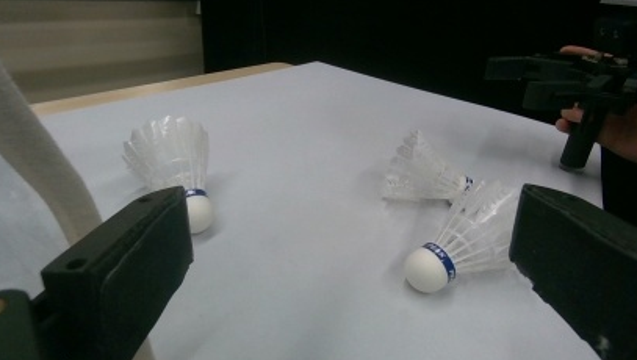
Determine whether the surface at x=75, y=32 or the shuttlecocks seen at x=172, y=166 is closer to the camera. Tell me briefly.
The shuttlecocks seen at x=172, y=166, by the look of it.
is the surface at x=323, y=69 nearer to camera compared to the surface at x=506, y=240
no
Find the distance between the surface at x=75, y=183 and the camera. Round it. Tell me briefly.
The camera is 10 cm from the surface at x=75, y=183.
Is the distance from the camera to the surface at x=323, y=105 greater than the distance to the surface at x=279, y=185?
yes
Range to the surface at x=481, y=115? Round it. Tell me briefly.
Approximately 51 cm.
What distance separates the shuttlecocks seen at x=172, y=166 from the surface at x=279, y=185? Round it. Tell me briefly.
9 cm
How far is it from the surface at x=75, y=32 over to the surface at x=323, y=69? Round it. Tell me briefly.
I get 89 cm.
